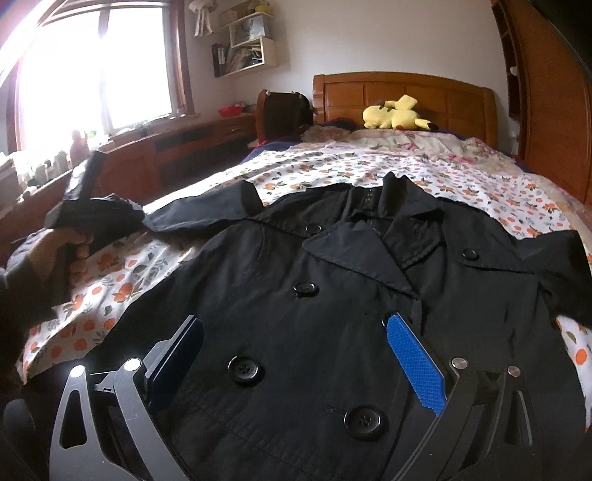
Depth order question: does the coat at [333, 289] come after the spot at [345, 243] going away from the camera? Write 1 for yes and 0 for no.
0

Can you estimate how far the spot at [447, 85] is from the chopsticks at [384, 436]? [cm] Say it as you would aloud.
No chopsticks in this image.

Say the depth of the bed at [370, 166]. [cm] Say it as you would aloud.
Sixty-six centimetres.

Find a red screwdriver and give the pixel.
No red screwdriver in view.

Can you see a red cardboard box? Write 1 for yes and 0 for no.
0

